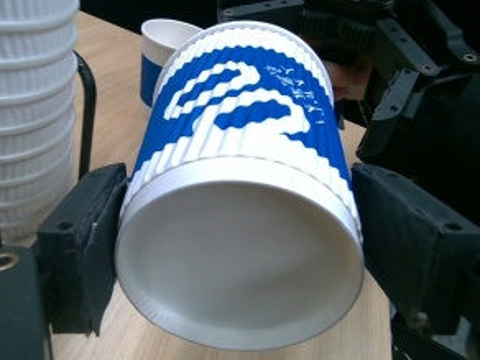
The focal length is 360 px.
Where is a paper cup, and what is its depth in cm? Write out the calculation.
Position in the image: (240, 268)
Edge pixels: (126, 197), (348, 176)
Size in the image = sqrt((348 - 126)^2 + (197 - 176)^2) = 223 px
Real size ≈ 4.8 cm
Depth = focal length * real size / size in the image = 360 * 4.8 / 223 = 7.7 cm
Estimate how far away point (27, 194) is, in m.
0.18
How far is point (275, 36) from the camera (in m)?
0.11
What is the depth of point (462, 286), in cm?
6.6
